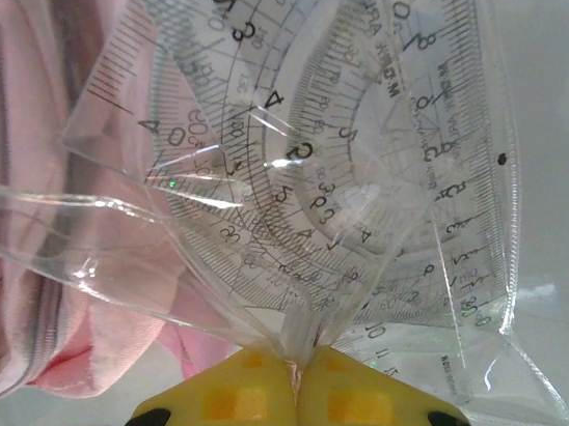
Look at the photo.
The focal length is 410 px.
Q1. I want the depth gap: how far behind the point at x=119, y=337 is the point at x=134, y=366?
A1. 2.8 inches

Q2. Tell me the distance between the camera and the point at x=506, y=61.
A2. 4.7 inches

Q3. Depth order question: does the point at x=4, y=420 come after the point at x=504, y=72 going away from the camera? Yes or no?
A3. yes

Q4. From where this photo was taken, how far away is the point at x=417, y=380?
A4. 6.3 inches

Q5. please estimate depth for the point at x=99, y=195
A5. 6.6 inches

Q6. How far are the point at x=504, y=72 and the point at x=99, y=195 from each other?
A6. 6.0 inches

